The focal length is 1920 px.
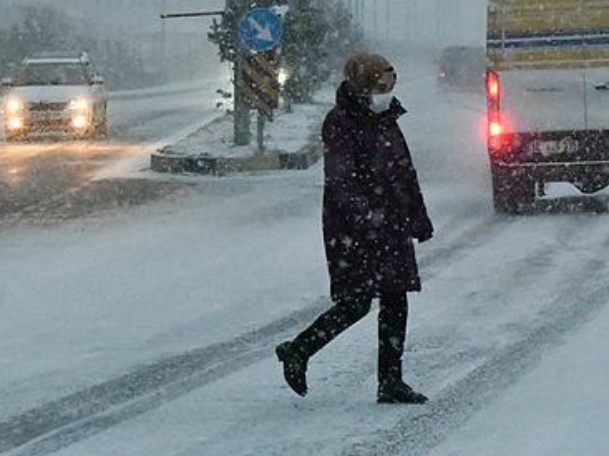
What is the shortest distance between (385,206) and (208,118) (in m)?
37.5

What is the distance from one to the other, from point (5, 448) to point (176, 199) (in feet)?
49.7

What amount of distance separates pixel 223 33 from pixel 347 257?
25.4m

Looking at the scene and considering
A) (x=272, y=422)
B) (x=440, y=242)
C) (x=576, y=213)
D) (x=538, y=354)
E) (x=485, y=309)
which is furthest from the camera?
(x=576, y=213)

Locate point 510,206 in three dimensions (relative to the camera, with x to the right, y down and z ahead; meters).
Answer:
(2.16, -0.23, 20.08)

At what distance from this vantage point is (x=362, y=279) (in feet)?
28.2

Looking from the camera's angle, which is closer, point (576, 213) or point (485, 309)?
point (485, 309)

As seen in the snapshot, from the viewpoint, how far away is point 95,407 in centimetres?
892

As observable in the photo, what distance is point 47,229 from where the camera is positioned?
19.1 m

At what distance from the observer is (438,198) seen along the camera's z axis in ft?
74.5

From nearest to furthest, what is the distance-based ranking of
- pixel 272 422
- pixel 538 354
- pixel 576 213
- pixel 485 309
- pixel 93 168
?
pixel 272 422
pixel 538 354
pixel 485 309
pixel 576 213
pixel 93 168

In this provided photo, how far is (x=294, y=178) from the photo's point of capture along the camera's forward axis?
1056 inches

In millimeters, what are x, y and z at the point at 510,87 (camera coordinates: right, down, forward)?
(2133, -1465, 19851)

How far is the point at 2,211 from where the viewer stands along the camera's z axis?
21422 mm

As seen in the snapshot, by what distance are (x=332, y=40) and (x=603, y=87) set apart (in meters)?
41.2

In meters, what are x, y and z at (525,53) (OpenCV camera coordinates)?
(2.28, -1.81, 19.79)

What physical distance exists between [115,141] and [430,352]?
26799mm

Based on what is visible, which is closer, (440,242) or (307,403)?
(307,403)

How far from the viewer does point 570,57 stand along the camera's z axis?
64.4 ft

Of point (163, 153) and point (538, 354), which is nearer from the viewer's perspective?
point (538, 354)

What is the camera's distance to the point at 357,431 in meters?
8.16

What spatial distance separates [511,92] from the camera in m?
19.9

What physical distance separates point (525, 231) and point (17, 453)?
426 inches
